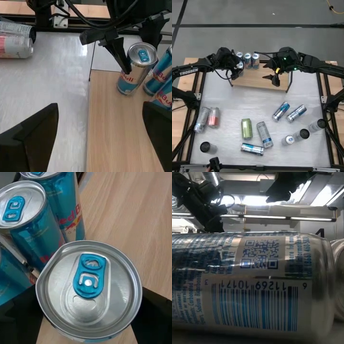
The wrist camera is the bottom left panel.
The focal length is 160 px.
- remaining end effector advance to the board at (142, 220)? Round it. Reply in plain English.
- I'd say 16 cm.
- How far do I need to slide sideways to line up with the board at (142, 220)? Round it. Reply in plain English.
- 11 cm right or so.
